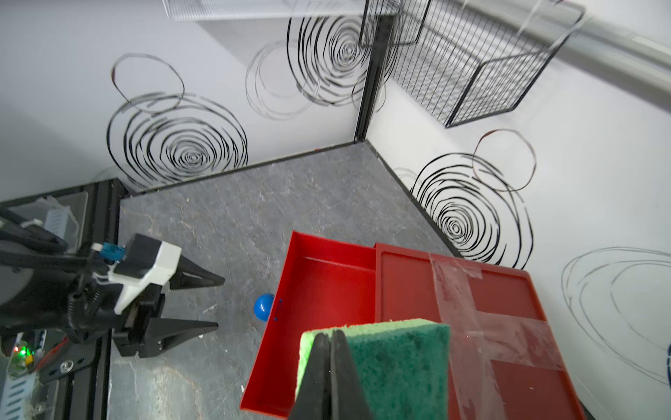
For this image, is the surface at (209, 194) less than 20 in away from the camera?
No

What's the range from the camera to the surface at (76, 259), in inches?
9.0 in

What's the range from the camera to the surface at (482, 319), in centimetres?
26.3 cm

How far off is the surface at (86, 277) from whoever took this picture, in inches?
9.6 in

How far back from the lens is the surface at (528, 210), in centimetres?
45.6 cm

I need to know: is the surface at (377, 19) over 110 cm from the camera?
No

